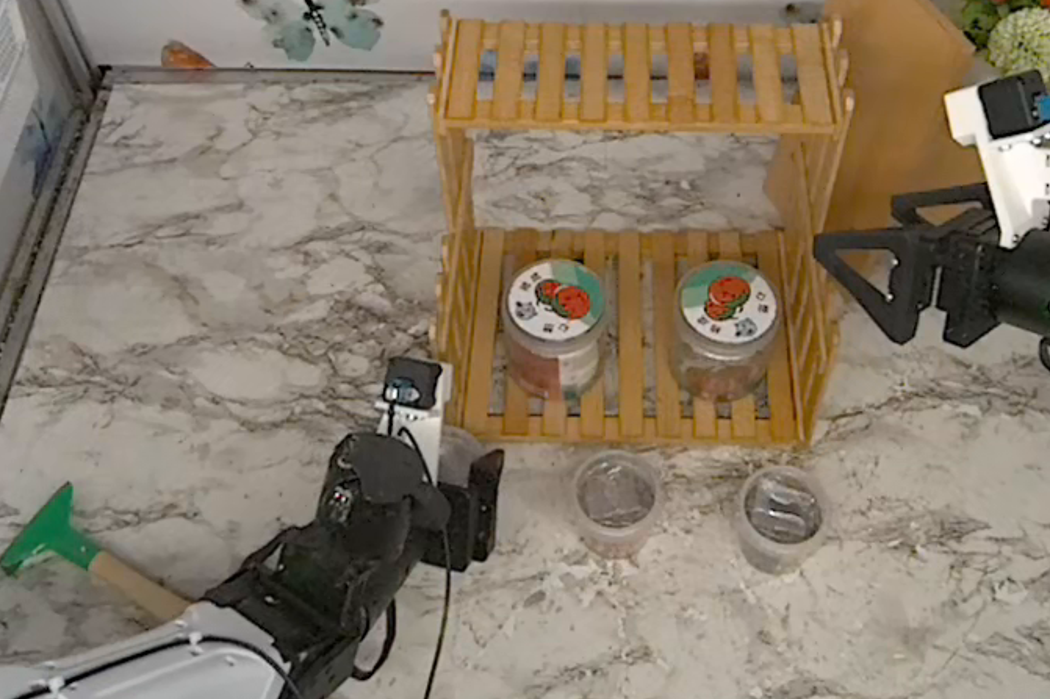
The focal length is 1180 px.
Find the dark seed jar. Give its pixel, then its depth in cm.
(781, 510), 87.3 cm
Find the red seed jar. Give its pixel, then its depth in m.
(618, 501), 0.873 m
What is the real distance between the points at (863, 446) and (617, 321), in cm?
22.9
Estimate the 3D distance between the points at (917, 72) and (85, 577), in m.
0.73
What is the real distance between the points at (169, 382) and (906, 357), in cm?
63.3
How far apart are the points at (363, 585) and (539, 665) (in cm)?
22.1
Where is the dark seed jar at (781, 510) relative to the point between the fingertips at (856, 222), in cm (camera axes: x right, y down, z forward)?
-2.4, 21.7, 13.9
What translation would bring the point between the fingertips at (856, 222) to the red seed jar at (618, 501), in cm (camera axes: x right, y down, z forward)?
-14.4, 21.1, 13.9
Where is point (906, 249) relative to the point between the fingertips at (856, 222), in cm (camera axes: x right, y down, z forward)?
0.5, 1.1, -9.5
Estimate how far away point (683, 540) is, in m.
0.92
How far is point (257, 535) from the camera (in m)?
0.92
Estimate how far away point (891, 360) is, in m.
1.02
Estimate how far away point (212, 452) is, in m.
0.96
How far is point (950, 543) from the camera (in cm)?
91.6
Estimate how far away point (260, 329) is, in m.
1.04
